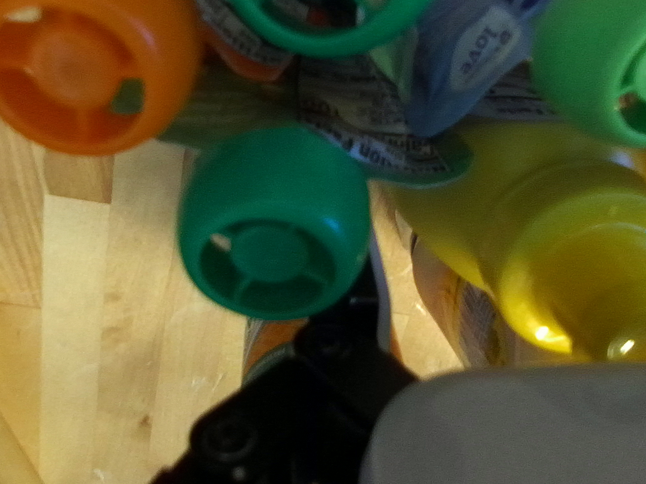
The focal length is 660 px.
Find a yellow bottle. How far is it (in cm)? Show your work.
Position in the image: (553, 226)
Edges: (545, 122), (545, 348)
Span in the image = 348 - 122 = 226 px
True span ≈ 4.8 cm
Depth = focal length * true span / span in the image = 660 * 4.8 / 226 = 14.0 cm
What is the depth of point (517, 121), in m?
0.144
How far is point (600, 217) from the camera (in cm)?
12.7
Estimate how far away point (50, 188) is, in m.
0.276
